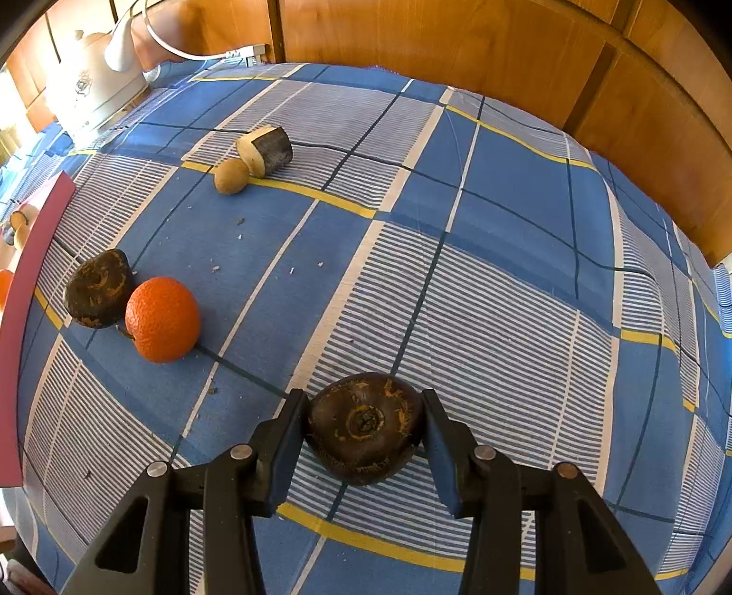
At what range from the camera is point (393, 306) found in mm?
141

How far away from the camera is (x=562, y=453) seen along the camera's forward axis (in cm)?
11.1

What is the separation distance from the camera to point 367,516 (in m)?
0.098

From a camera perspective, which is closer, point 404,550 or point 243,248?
point 404,550

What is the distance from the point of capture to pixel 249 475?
0.210 feet

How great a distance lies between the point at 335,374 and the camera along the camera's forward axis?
125 mm

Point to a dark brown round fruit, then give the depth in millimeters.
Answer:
(364, 427), 95 millimeters

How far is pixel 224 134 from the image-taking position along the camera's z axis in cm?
19.9

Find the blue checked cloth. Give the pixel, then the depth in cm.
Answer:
(511,272), 15.3 cm

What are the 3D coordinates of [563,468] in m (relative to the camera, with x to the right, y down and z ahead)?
(0.059, 0.049, 0.061)

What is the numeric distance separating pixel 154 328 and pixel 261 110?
220 millimetres

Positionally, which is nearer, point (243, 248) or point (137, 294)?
point (137, 294)

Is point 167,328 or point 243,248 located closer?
point 167,328

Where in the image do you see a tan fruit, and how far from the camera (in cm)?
(231, 177), 15.9 cm

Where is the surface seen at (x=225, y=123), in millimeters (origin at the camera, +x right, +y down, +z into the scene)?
(-125, -159, 207)

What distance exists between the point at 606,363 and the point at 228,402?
215mm

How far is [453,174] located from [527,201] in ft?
0.191

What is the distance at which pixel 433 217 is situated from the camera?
0.166 m

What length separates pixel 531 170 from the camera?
197mm

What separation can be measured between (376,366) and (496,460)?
70 millimetres
